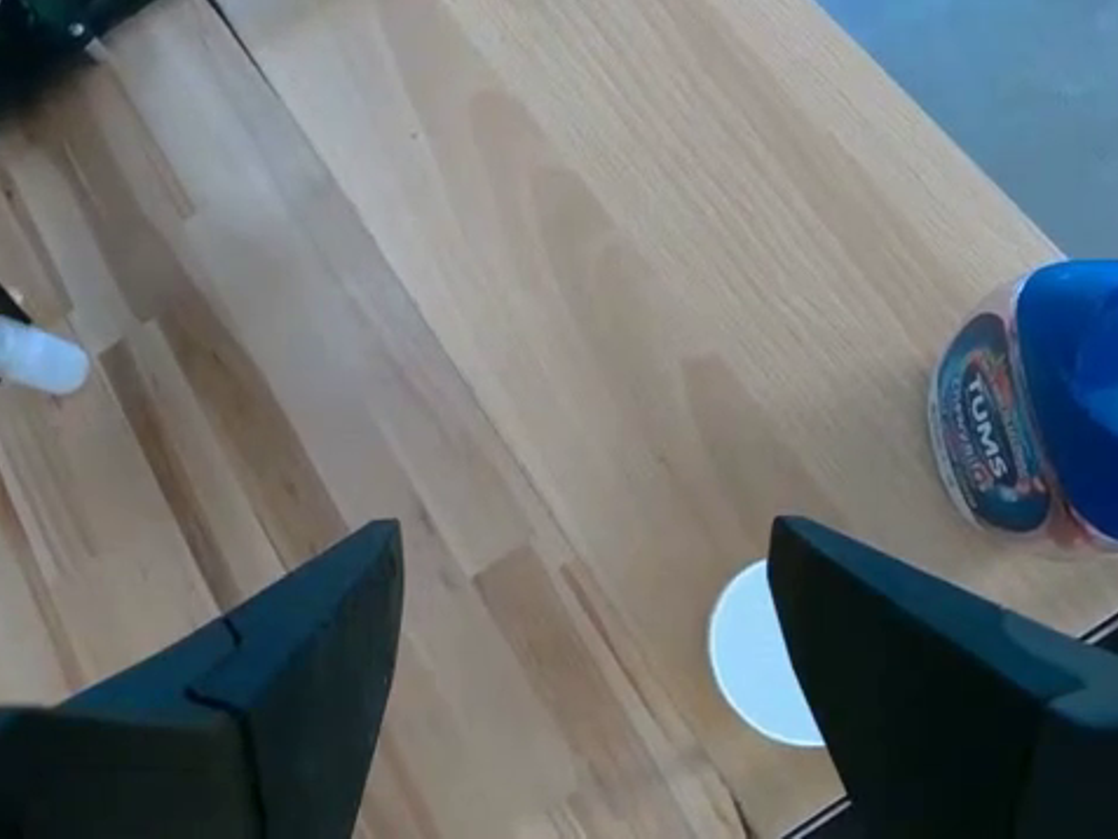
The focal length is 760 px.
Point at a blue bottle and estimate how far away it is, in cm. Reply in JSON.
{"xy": [1105, 404], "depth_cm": 16.5}
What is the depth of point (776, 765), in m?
0.233
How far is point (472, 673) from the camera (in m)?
0.405
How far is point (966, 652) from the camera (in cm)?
6.7
